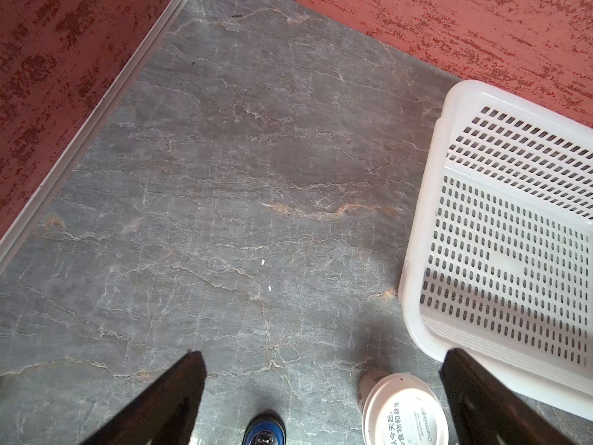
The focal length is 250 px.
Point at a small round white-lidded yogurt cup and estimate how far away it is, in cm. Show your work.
Pixel: (399, 405)
Edges: (359, 407), (441, 407)
Span in the image = 441 - 359 = 82 px
Actual span ≈ 6.8 cm
Distance from the camera = focal length * actual span / span in the image = 250 * 6.8 / 82 = 20.7 cm
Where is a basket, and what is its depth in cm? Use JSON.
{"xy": [543, 272], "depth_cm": 33.6}
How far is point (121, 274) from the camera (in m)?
0.266
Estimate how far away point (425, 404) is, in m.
0.212
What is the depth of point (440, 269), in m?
0.316
